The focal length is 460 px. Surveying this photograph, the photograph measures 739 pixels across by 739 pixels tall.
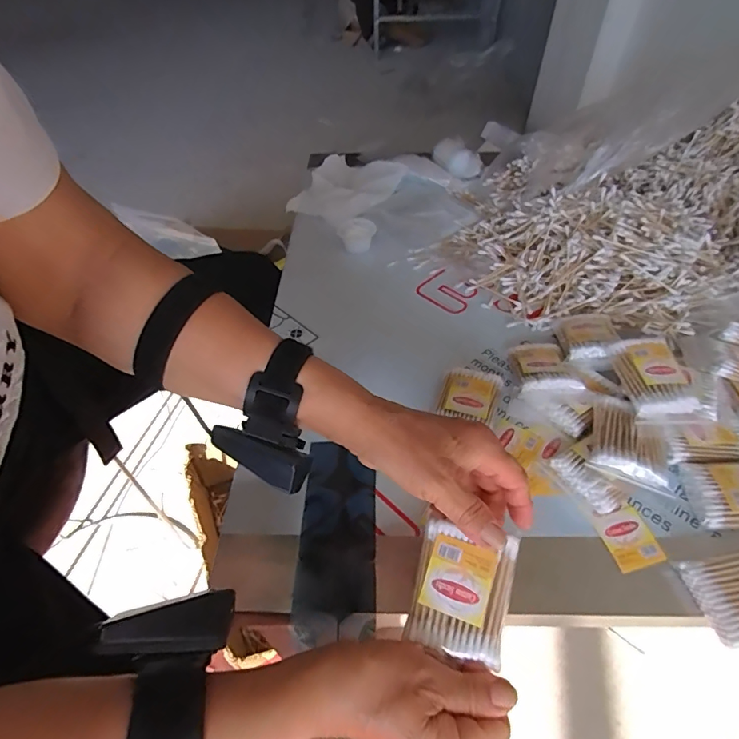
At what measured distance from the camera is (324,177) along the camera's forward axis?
0.752 meters

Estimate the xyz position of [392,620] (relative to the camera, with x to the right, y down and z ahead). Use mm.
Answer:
(16, 179, 325)

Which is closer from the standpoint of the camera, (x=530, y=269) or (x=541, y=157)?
(x=530, y=269)

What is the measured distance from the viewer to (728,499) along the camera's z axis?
1.186 ft

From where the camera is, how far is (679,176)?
2.021ft

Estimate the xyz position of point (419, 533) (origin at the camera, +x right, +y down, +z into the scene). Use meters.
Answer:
(0.040, 0.131, 0.367)

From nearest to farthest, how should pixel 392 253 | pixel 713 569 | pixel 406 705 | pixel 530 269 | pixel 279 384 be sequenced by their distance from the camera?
pixel 406 705
pixel 279 384
pixel 713 569
pixel 530 269
pixel 392 253

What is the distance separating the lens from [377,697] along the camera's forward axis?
242 mm

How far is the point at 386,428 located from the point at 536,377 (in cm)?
20.9

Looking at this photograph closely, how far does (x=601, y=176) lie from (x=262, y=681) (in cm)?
59.2

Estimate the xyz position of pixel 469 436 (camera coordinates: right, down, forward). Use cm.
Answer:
(6.3, 4.2, 28.8)

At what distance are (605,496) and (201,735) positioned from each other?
0.315 meters

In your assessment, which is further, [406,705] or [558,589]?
[558,589]

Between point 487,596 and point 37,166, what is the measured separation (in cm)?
33.7

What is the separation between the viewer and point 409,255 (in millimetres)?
613

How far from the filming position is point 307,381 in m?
0.296

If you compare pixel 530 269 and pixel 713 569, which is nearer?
pixel 713 569

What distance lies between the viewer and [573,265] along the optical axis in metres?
0.525

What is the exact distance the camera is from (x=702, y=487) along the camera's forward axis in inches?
14.48

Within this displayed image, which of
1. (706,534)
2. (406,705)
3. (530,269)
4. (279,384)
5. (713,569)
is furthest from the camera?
(530,269)

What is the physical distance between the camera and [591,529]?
0.363m

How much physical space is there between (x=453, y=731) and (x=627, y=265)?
0.457 metres

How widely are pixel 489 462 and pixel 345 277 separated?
382mm
